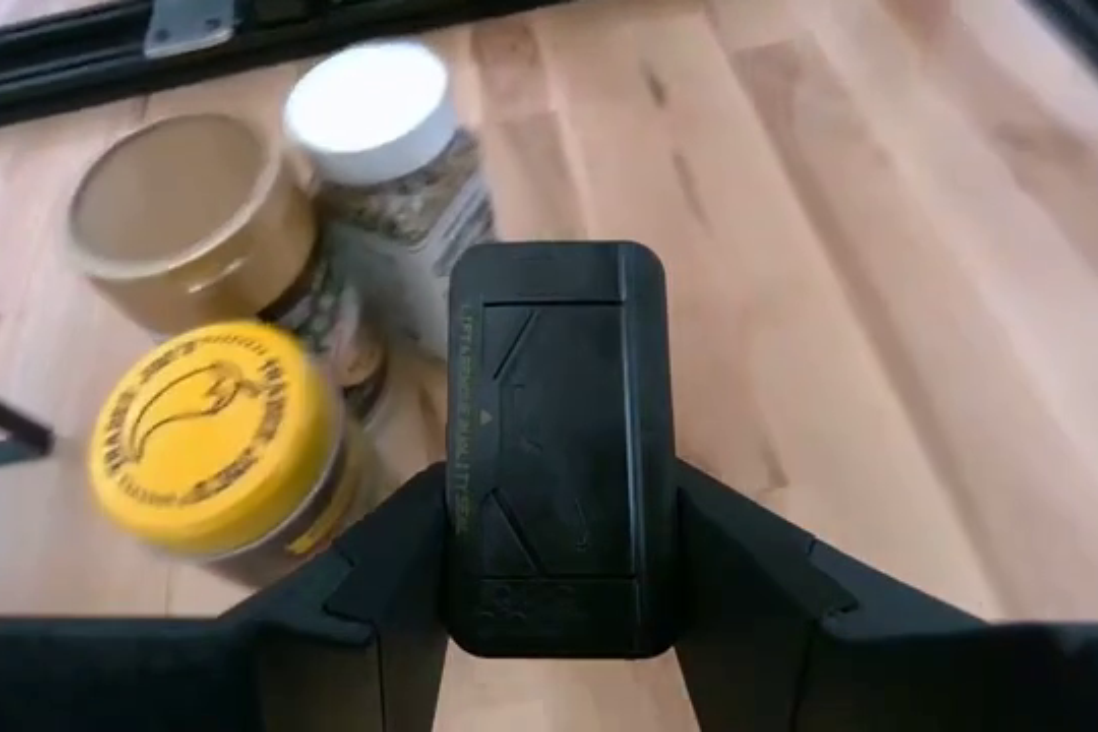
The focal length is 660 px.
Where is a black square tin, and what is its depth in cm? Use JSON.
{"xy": [560, 438], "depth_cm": 8.8}
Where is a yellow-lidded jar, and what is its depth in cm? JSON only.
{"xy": [216, 442], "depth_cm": 12.5}
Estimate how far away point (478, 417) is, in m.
0.090
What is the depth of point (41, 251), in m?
0.326
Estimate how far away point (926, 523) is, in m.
0.200
